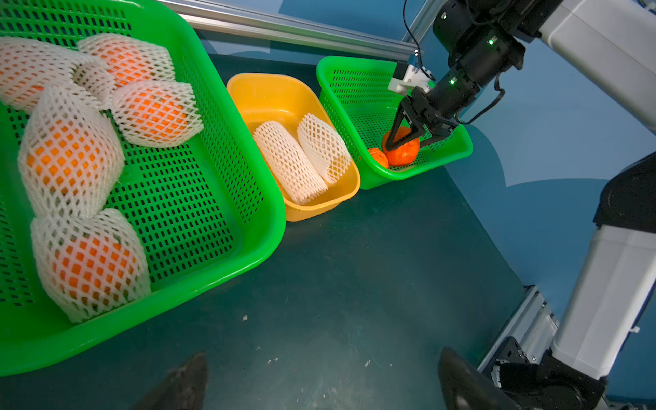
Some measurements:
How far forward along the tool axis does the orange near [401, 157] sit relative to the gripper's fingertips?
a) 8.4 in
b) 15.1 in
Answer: b
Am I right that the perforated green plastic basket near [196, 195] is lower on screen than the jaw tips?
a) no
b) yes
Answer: a
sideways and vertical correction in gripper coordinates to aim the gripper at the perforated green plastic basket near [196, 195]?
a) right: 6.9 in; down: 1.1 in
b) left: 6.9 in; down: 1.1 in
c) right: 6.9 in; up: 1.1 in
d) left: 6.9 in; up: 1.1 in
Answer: b
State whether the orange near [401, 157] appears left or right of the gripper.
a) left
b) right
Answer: b
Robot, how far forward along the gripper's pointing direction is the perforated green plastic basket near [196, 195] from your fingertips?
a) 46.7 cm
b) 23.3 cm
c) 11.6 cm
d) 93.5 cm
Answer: b
